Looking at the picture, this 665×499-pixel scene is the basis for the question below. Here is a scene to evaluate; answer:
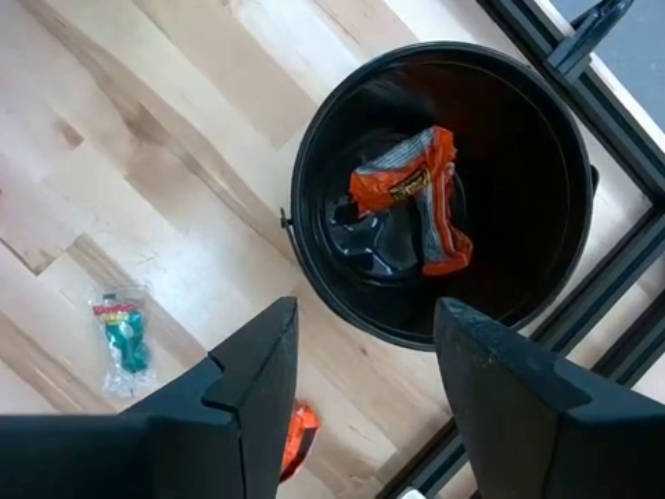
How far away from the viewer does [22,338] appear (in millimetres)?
302

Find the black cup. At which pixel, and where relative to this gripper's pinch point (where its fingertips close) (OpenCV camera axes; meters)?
(525,194), offset (0.103, -0.050, 0.155)

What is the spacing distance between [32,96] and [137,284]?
144 mm

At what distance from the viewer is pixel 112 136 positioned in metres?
0.304

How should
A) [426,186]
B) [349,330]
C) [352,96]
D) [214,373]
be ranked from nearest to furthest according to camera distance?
[214,373] → [352,96] → [426,186] → [349,330]

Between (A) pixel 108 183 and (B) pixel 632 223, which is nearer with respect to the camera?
(A) pixel 108 183

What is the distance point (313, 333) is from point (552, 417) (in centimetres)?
26.6

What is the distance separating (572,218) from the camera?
0.224 metres

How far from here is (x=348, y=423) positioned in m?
0.326

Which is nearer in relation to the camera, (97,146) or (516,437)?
(516,437)

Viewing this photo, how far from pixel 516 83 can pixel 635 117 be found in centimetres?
18.2

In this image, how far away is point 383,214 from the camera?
1.025 ft

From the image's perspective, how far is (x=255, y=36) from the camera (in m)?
0.312

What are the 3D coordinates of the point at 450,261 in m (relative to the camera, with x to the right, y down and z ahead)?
(0.078, 0.008, 0.297)

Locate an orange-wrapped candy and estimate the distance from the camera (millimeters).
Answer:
(414, 187), 298 millimeters

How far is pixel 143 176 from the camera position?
307 mm

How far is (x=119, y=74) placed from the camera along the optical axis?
0.304 metres

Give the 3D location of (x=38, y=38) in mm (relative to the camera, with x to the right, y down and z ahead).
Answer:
(-197, -141, 298)

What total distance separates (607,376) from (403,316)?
0.188 metres
